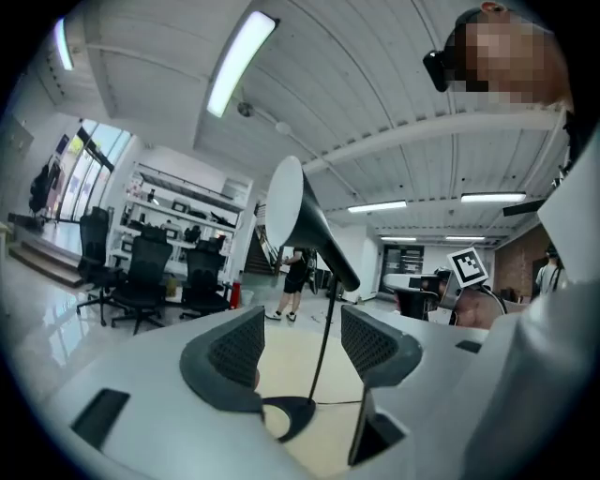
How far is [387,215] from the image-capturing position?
3561mm

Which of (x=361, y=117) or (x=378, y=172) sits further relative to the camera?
(x=378, y=172)

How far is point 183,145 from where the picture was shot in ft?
5.973

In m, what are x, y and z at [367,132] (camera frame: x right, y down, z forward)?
(0.847, -1.337, 1.428)

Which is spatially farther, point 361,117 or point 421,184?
point 421,184

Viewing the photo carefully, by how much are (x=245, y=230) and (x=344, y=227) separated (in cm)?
363.1

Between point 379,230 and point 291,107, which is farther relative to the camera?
point 379,230

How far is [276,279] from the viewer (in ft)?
16.476

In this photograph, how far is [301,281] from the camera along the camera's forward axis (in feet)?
7.600

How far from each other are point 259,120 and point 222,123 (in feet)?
1.978

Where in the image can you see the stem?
[323,346]

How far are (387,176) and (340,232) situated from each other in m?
3.111

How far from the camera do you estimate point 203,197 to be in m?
2.003

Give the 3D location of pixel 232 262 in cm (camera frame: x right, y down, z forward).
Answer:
(-125.4, 43.2, 246.3)

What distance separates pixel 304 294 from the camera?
4.207 m

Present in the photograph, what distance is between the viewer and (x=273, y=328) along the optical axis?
71.9cm

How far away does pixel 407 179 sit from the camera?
6.572 ft

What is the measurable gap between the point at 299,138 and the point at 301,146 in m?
0.175
